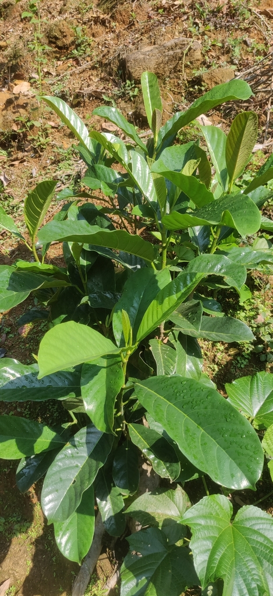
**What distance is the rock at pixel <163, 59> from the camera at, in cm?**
147.0 cm

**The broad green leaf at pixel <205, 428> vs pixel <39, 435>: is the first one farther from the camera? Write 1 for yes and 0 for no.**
0

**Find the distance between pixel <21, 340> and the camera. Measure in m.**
1.108 m

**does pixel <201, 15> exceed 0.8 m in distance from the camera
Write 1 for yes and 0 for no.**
1

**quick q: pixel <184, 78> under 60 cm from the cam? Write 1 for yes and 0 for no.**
0

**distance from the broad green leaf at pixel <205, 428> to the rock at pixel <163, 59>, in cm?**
144.8 cm

